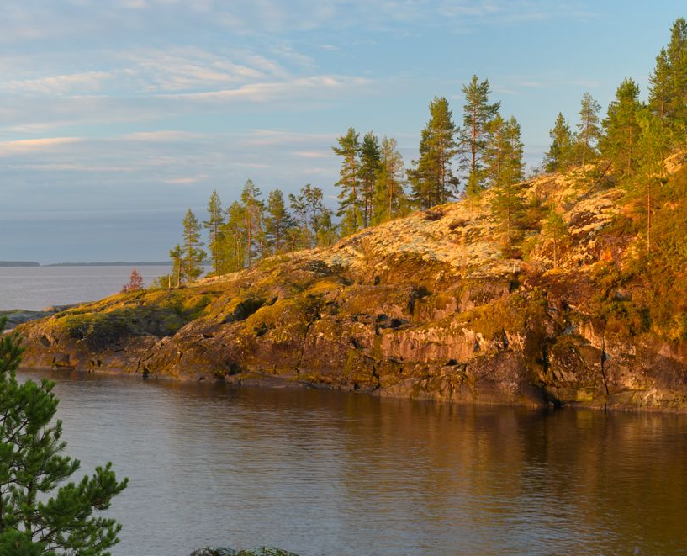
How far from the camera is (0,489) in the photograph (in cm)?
1692

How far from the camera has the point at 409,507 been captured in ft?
191

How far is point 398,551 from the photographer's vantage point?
49446 millimetres

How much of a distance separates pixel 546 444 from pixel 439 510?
22.7 meters

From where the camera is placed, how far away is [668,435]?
79099 mm

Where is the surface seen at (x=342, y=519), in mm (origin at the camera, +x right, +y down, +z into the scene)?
(-9, 15274, 56061)

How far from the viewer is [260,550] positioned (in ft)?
142

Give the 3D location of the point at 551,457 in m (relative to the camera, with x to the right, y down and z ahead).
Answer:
(16.87, 14.58, 71.60)

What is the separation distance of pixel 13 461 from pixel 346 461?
57.1m

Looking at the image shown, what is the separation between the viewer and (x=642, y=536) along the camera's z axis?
164 ft

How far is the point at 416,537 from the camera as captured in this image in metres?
51.7

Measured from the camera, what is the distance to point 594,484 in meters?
62.4

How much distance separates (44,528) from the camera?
1728 cm

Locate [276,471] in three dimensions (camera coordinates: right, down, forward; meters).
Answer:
(-5.13, 14.98, 68.67)

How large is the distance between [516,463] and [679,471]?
479 inches
